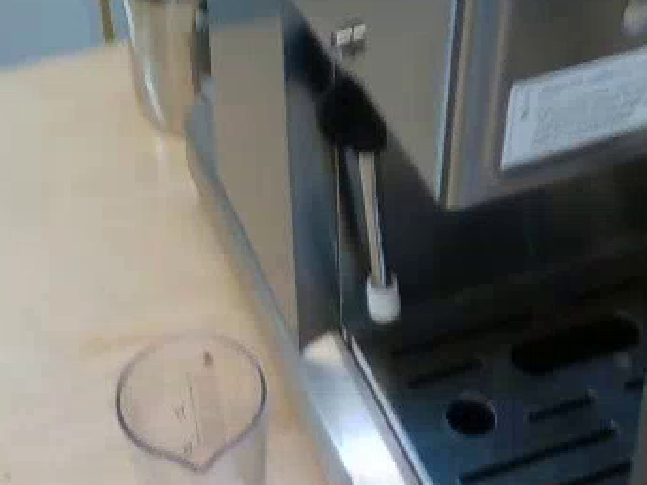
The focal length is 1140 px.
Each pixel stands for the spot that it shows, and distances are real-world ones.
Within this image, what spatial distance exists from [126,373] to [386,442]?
0.361 ft

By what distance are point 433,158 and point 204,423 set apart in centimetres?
18.8

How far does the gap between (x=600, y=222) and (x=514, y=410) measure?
9.7 cm

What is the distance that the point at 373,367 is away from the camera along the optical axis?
469mm

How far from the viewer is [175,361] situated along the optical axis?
410 mm

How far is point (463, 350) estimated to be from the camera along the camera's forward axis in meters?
0.474

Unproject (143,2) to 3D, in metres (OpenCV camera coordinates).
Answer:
(-0.097, -0.130, 0.613)

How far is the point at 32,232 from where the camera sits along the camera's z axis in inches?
23.92

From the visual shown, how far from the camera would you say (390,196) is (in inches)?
17.31

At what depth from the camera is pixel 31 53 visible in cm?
125.0

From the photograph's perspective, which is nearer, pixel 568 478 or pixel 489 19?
pixel 489 19

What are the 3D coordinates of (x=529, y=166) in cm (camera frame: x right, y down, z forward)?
(5.1, -1.9, 28.5)

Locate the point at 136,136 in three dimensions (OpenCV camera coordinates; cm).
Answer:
(-10.9, -6.2, 66.0)

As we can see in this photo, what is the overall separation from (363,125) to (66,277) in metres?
0.251

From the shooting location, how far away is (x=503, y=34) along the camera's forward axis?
9.93 inches

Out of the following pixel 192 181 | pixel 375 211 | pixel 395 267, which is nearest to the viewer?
pixel 375 211

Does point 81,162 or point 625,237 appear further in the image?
point 81,162

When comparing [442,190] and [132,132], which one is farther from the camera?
[132,132]

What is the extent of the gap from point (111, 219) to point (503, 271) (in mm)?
227

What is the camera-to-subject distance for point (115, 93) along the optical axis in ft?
2.257

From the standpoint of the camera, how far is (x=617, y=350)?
477mm

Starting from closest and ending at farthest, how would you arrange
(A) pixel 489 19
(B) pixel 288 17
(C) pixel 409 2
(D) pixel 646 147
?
(A) pixel 489 19 → (C) pixel 409 2 → (D) pixel 646 147 → (B) pixel 288 17

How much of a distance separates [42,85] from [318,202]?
324 mm
